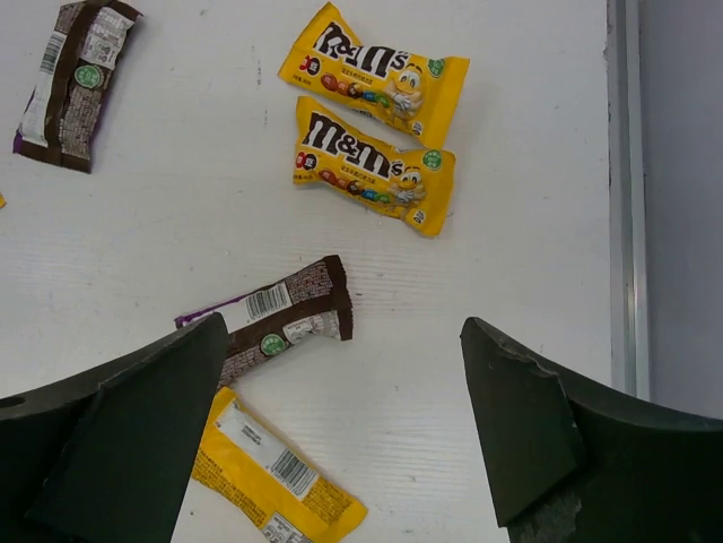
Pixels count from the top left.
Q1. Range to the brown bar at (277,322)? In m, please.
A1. 0.300 metres, roughly.

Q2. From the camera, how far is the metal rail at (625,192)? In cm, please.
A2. It's about 34.7 centimetres away.

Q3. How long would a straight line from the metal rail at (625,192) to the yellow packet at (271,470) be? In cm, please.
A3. Approximately 33.8 centimetres.

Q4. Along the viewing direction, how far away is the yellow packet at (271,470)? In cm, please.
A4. Roughly 29.9 centimetres.

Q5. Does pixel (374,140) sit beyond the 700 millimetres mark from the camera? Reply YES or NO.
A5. NO

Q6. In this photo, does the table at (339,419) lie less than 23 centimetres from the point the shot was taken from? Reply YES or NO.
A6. NO

